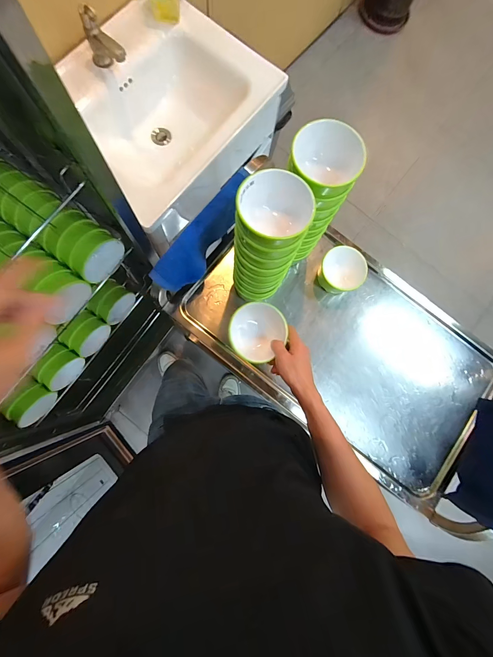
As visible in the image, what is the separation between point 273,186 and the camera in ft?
1.366

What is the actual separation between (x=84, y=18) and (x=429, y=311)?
1055 millimetres

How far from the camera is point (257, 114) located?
0.766 meters

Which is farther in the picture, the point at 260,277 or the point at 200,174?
the point at 200,174

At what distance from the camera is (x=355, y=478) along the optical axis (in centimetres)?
42.8

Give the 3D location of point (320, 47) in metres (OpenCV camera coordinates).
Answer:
(0.388, -1.472, 1.515)

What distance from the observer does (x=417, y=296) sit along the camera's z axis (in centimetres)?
76.4

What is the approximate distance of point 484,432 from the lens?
668 mm

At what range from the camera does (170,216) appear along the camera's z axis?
2.390 feet

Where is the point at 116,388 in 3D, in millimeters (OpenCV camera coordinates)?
(-502, 231, 1116)

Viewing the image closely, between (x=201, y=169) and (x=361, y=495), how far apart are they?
755 millimetres

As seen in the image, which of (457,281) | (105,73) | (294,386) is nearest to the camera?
(294,386)

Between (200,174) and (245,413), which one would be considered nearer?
(245,413)

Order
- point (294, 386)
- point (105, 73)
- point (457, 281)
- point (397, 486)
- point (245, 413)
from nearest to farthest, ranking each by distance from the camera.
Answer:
point (294, 386) → point (245, 413) → point (397, 486) → point (105, 73) → point (457, 281)

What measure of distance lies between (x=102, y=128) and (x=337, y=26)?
151.7cm

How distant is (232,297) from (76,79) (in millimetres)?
663

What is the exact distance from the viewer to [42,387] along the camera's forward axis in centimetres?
73.2

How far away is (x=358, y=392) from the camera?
702mm

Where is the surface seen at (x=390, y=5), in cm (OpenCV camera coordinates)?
(74.9, -168.4, 150.7)

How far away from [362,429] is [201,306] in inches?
19.27

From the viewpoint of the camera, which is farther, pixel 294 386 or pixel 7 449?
pixel 7 449

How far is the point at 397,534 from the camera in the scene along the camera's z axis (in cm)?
38.9

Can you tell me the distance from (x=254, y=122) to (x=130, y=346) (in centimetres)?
80.7
